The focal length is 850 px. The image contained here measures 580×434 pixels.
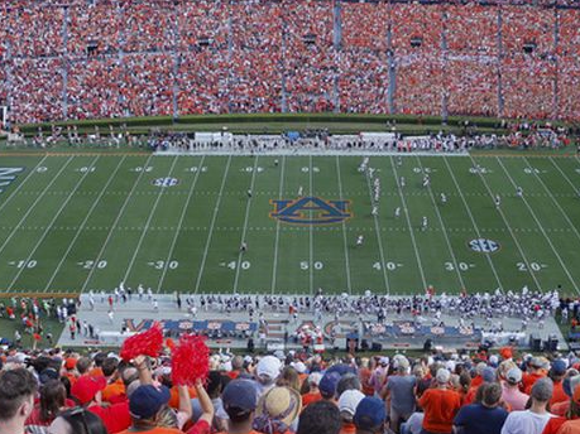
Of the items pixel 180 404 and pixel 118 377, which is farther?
pixel 118 377

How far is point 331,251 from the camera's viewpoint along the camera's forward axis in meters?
30.8

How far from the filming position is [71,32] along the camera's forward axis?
50825mm

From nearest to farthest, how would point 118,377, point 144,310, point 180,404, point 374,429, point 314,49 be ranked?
point 374,429 → point 180,404 → point 118,377 → point 144,310 → point 314,49

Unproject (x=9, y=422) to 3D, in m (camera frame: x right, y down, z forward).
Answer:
(-1.52, 1.12, 4.56)

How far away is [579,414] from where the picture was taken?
805cm

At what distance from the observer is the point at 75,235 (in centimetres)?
3217

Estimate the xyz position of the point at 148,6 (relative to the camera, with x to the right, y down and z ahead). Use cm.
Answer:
(-871, -1288, 5344)

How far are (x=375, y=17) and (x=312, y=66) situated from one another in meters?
6.96

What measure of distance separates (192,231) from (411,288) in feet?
29.5

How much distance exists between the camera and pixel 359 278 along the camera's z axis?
2888 centimetres

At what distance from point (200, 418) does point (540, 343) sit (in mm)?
18951

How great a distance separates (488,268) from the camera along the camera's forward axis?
29.5 m

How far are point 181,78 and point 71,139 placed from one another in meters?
7.57

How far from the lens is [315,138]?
42.1 m

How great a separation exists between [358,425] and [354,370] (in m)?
6.65

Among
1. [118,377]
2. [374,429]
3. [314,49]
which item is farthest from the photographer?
[314,49]

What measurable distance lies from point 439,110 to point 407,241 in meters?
15.0

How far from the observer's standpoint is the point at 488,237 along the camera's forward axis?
3180cm

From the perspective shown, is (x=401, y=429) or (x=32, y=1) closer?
(x=401, y=429)

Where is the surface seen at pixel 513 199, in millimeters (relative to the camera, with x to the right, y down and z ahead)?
(9217, -667, 35248)

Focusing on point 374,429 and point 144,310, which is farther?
point 144,310

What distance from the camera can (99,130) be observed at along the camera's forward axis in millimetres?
43583
